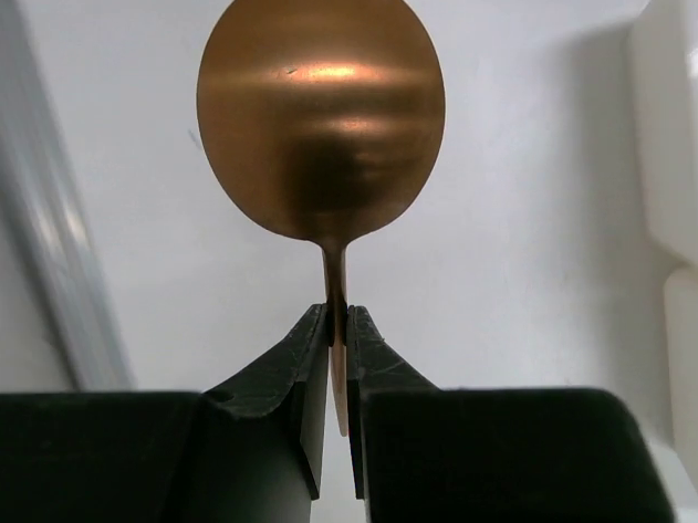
closest to cam between the point at x=340, y=320 and the copper spoon located at x=320, y=118?
copper spoon located at x=320, y=118

Which lies at the greater depth: the point at x=360, y=299 or the point at x=496, y=415?
point at x=360, y=299

Let me know the depth of the point at x=92, y=85. Use mm. Number only.
341

What's the z-distance of the point at x=228, y=357 from the camera in mm? Number only.
345

